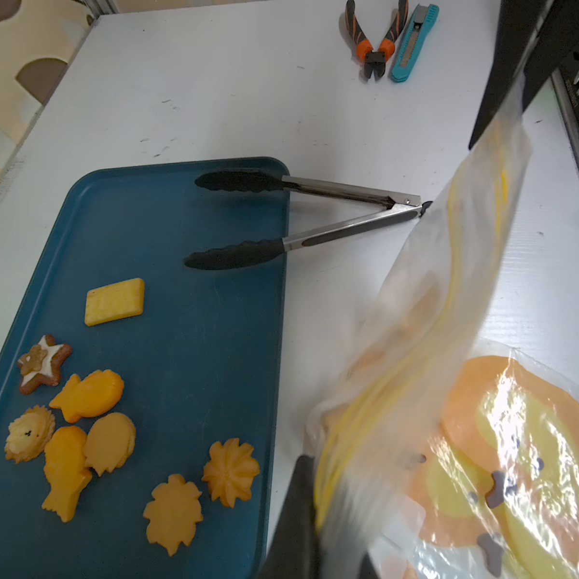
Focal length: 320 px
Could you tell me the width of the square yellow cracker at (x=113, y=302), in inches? 1.3 inches
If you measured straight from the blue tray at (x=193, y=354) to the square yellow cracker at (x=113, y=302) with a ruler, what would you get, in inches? 3.8 inches
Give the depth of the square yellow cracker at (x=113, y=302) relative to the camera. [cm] 30.8 centimeters
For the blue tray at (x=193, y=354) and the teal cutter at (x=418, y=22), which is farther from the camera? the teal cutter
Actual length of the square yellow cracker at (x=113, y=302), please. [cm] 5.8 centimeters
